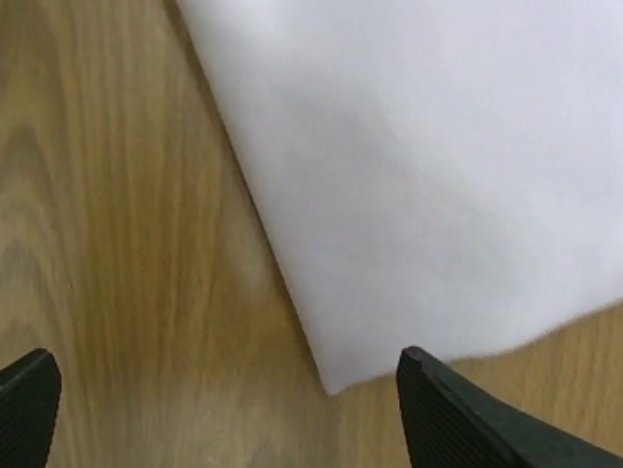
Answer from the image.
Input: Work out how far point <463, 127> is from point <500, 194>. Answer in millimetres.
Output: 22 millimetres
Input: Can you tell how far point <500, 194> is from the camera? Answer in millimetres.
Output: 199 millimetres
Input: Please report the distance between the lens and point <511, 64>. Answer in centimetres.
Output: 19.3 centimetres
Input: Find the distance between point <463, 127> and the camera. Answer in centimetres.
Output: 19.4 centimetres
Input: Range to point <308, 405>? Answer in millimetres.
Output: 195 millimetres
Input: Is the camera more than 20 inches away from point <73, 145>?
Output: no
